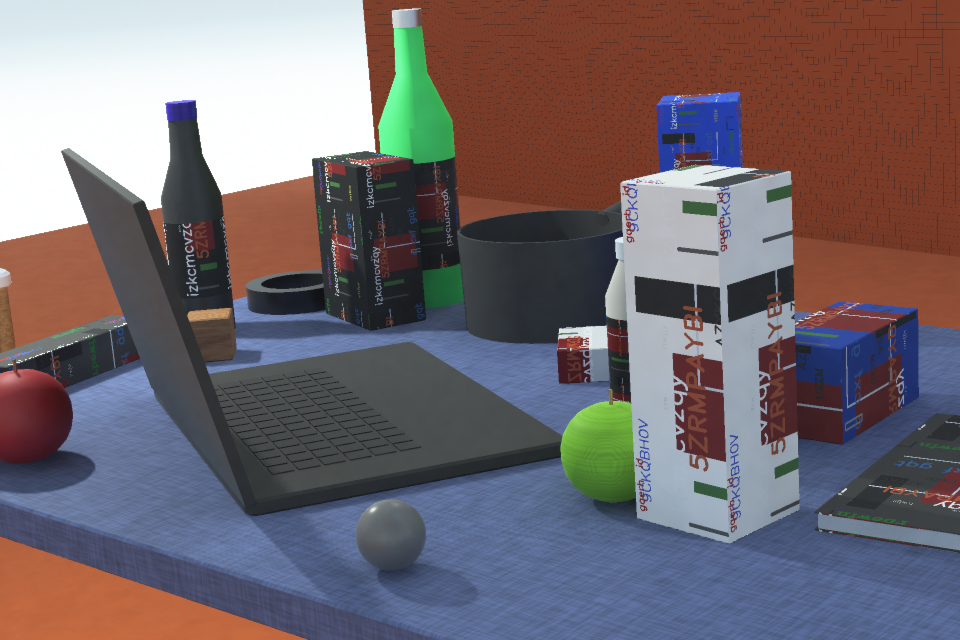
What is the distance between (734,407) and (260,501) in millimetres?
330

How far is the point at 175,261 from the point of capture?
5.266 ft

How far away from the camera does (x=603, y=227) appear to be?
1612mm

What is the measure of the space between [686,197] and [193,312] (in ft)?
2.315

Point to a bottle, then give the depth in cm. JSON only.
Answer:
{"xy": [432, 154], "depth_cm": 164.0}

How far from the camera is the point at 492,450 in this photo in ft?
3.807

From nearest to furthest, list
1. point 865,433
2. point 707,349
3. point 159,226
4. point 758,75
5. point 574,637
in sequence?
point 574,637 < point 707,349 < point 865,433 < point 758,75 < point 159,226

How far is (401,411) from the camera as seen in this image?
4.174ft

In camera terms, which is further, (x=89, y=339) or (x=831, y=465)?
(x=89, y=339)

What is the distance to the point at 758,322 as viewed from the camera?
0.981m

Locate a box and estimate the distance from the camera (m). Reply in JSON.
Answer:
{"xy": [854, 368], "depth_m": 1.158}

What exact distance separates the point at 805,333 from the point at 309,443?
1.224ft

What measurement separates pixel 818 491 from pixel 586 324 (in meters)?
0.461

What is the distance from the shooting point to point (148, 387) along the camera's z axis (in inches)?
56.81

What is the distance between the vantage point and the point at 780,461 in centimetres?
101.4

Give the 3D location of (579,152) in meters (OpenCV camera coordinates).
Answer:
(0.356, -0.599, 5.815)

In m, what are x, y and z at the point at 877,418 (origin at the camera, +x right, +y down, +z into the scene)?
(0.293, 0.072, 1.196)

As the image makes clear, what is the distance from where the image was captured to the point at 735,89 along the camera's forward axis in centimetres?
519.1

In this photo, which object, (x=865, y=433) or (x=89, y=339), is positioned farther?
(x=89, y=339)
